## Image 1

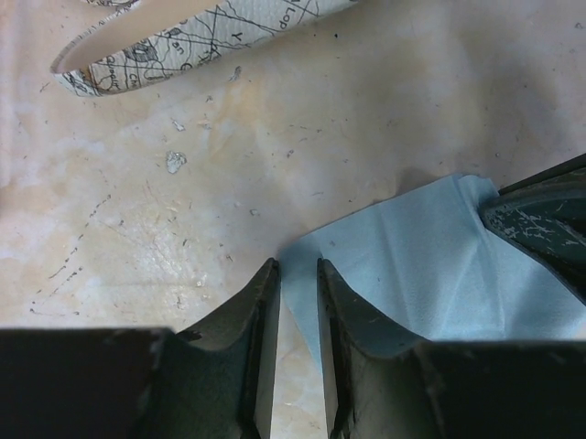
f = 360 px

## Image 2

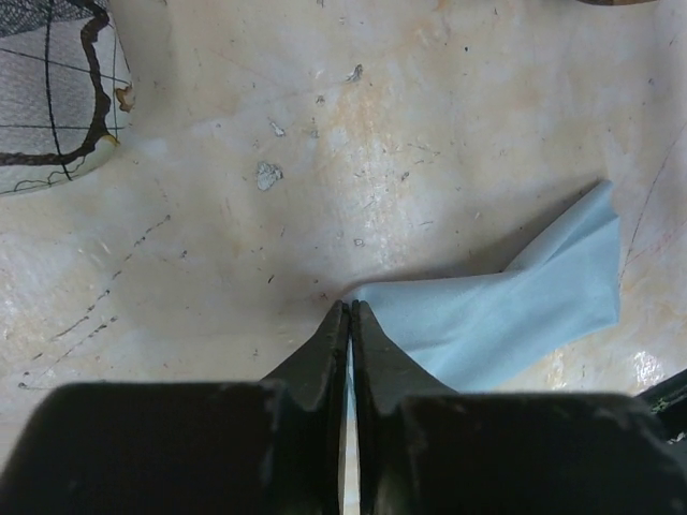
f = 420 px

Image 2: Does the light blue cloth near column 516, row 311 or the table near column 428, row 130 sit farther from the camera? light blue cloth
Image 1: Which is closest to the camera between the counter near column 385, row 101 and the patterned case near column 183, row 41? patterned case
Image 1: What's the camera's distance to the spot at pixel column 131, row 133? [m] 0.147
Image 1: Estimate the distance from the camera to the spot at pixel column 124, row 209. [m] 0.152
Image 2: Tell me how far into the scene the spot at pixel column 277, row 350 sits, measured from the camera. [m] 0.149
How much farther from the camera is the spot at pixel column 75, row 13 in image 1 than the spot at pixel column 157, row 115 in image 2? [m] 0.021
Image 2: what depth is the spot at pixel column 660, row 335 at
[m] 0.214
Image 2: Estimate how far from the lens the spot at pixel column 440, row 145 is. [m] 0.150
